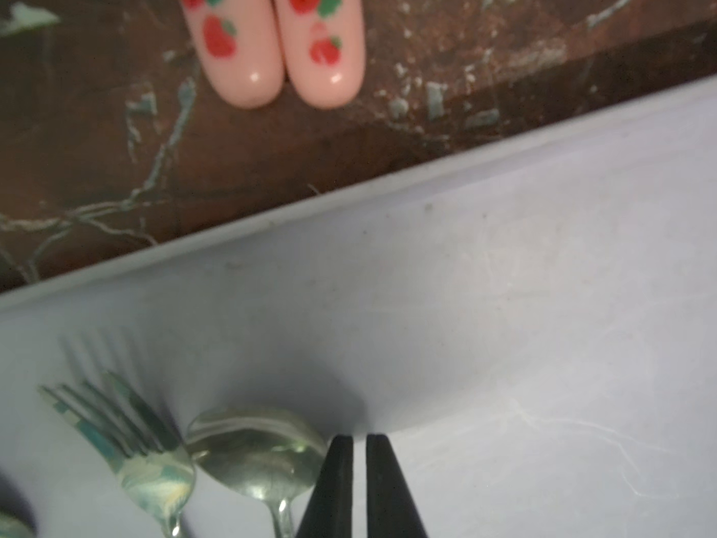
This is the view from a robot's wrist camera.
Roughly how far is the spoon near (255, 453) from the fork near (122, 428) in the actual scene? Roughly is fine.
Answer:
approx. 4 cm
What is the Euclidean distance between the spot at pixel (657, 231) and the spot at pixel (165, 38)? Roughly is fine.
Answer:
approx. 12 cm
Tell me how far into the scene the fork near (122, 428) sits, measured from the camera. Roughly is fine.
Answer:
approx. 10 cm
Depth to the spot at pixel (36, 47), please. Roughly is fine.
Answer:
approx. 7 cm
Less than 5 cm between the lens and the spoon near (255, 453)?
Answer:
no
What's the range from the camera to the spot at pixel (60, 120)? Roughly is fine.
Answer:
approx. 7 cm
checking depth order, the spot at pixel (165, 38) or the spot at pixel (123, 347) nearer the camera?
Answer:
the spot at pixel (165, 38)
